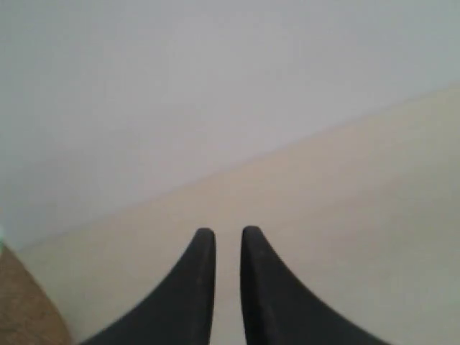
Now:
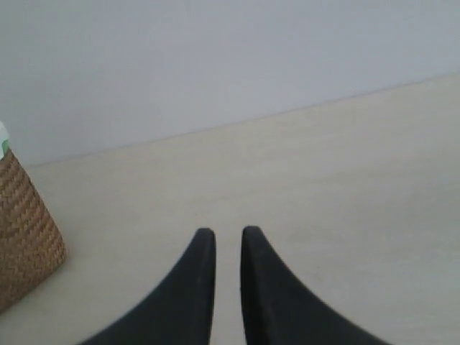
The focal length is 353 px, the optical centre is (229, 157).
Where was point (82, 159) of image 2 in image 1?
[74, 233]
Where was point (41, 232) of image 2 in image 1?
[42, 320]
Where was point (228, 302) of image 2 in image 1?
out of view
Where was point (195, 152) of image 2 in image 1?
[183, 208]
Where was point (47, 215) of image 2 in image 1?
[46, 301]
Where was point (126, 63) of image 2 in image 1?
[104, 136]
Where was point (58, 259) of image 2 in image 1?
[62, 344]
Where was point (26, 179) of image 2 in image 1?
[23, 271]
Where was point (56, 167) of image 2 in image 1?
[50, 245]
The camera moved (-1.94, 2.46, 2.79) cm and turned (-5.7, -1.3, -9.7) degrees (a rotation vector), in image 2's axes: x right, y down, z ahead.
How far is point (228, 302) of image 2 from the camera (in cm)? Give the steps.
Same point in image 1: out of view, so can't triangulate
Estimated depth ≈ 34.2 cm
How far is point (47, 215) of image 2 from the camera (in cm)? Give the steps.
Same point in image 1: (46, 301)
Lens distortion: small
Without the rotation = (46, 301) rotated by (5.7, 1.3, 9.7) degrees = (44, 230)
Disparity in y = 230 − 215 = 15 px
Pixels from centre = 230 − 157 = 73 px
Depth = (focal length × move down − pixels from centre × move ahead) / disparity = (353 × 2.46 − 73 × 2.79) / 15 = (868.38 − 203.67) / 15 = 664.71 / 15 = 44.3 cm
